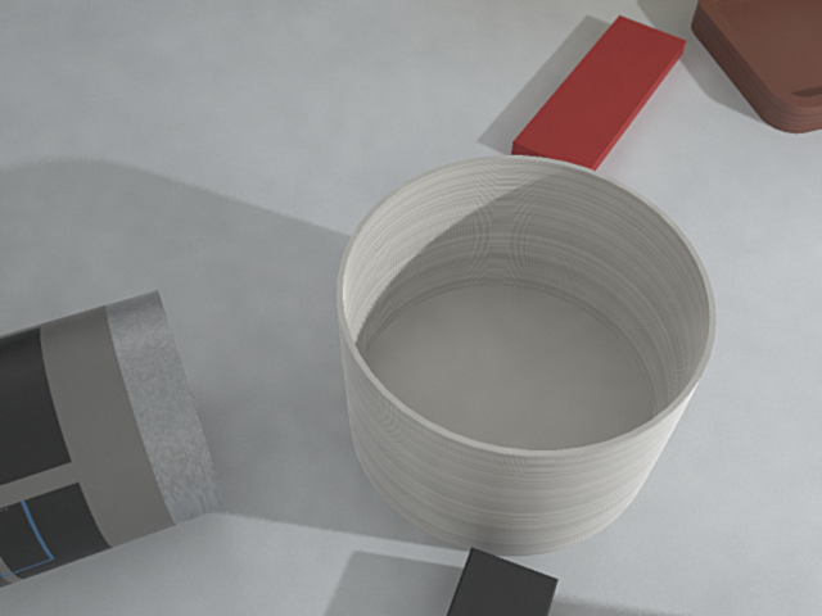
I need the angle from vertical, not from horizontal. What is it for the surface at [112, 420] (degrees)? 60
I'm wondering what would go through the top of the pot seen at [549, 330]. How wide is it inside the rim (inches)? 4.0
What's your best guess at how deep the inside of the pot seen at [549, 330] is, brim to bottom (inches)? 2.5
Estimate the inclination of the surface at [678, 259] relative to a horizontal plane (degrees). 90
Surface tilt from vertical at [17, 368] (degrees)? 84
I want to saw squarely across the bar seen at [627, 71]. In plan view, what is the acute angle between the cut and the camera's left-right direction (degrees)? 31
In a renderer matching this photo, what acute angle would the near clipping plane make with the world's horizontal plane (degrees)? 37
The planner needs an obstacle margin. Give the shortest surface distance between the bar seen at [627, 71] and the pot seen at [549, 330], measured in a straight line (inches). 2.4
